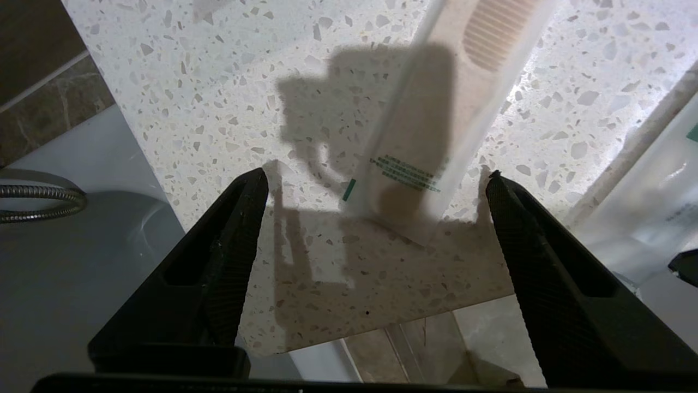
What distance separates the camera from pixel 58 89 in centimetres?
46.2

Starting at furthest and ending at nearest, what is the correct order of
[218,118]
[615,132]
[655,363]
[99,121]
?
[99,121], [218,118], [615,132], [655,363]

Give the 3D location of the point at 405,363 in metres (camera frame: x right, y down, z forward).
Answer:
(0.079, 0.217, 0.479)

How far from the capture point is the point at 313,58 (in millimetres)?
133

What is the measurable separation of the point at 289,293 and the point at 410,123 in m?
0.09

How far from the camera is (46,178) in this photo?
0.47 meters

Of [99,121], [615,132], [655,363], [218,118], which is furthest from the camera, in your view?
[99,121]

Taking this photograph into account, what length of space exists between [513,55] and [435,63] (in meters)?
0.03

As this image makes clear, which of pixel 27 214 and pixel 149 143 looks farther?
pixel 27 214

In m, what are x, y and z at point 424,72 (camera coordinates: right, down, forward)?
(0.027, -0.046, 0.125)

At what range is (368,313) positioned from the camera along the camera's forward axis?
0.16 meters

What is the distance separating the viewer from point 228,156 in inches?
5.98

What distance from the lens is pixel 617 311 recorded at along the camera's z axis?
80 mm

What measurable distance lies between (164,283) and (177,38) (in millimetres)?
105

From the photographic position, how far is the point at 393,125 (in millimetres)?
133

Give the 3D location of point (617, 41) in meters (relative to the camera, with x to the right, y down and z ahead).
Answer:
(0.086, -0.051, 0.112)

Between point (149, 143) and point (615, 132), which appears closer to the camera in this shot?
point (615, 132)

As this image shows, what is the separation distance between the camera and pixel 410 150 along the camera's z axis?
0.436 feet

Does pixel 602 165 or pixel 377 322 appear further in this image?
pixel 377 322

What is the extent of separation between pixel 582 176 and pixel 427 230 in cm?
5.8

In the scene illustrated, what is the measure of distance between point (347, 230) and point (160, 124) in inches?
3.67

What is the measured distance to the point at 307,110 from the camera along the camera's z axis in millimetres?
139

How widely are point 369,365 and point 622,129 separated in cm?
43.9
